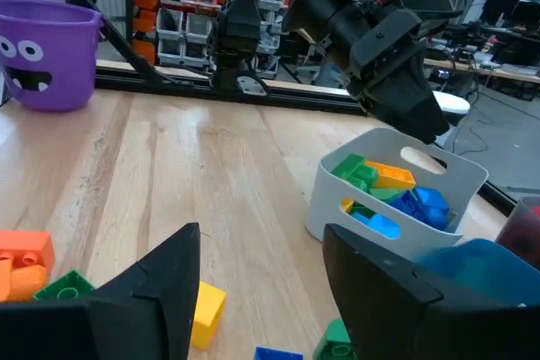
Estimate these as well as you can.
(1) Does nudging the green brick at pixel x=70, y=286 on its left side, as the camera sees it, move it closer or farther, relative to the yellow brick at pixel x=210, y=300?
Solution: closer
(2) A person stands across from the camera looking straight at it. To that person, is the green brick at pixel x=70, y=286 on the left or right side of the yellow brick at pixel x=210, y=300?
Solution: right
